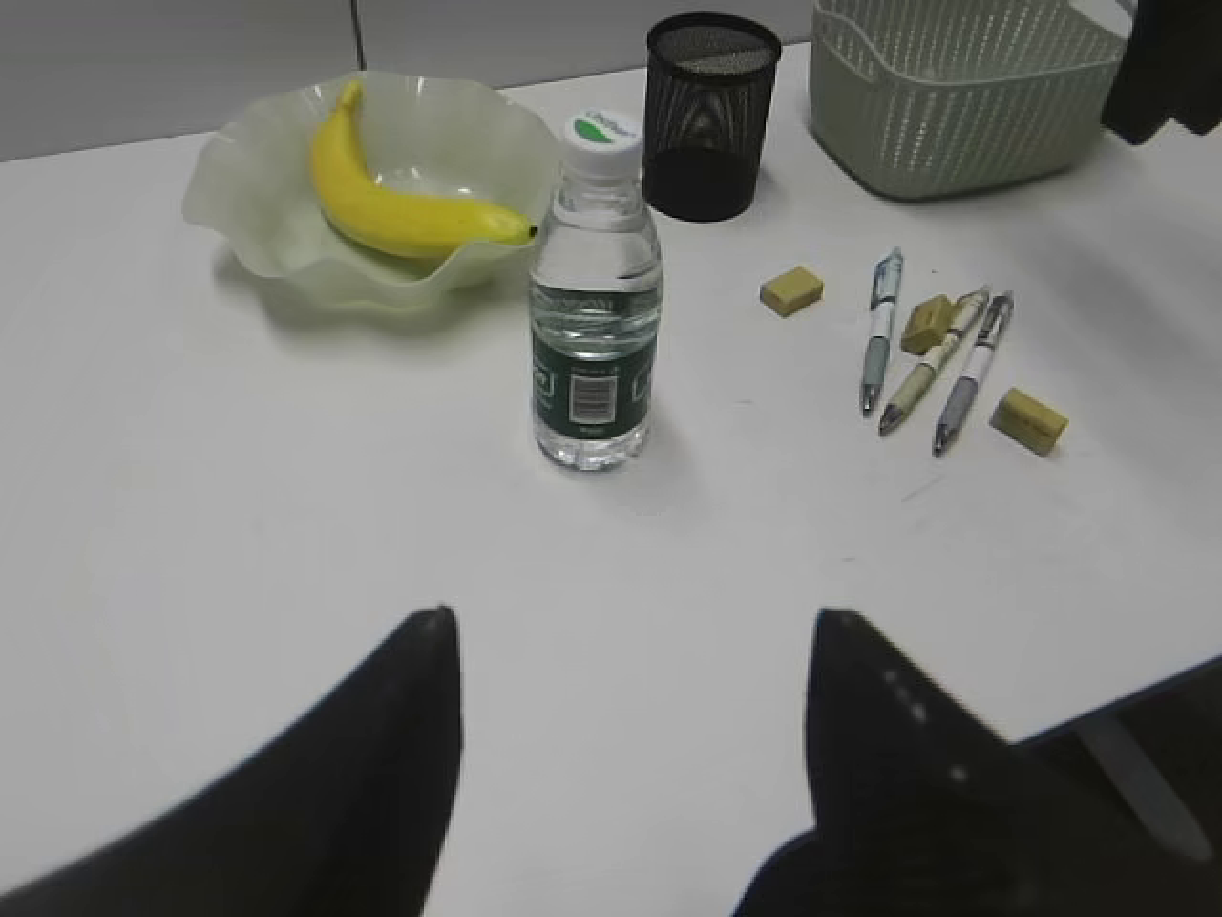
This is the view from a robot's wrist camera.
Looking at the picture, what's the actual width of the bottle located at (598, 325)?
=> I'd estimate 5.5cm.
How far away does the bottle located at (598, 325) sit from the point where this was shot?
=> Maybe 38.3cm.
